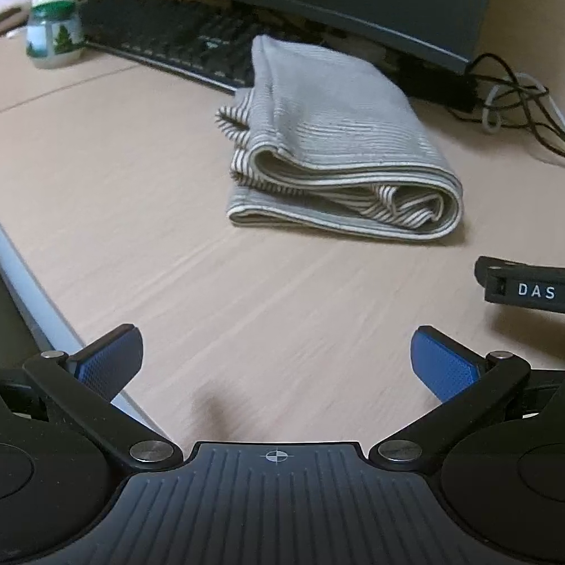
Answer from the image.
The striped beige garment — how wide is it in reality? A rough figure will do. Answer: 15 cm
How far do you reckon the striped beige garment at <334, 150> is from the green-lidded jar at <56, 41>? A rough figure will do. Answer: 40 cm
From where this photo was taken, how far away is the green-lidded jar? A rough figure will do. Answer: 43 cm
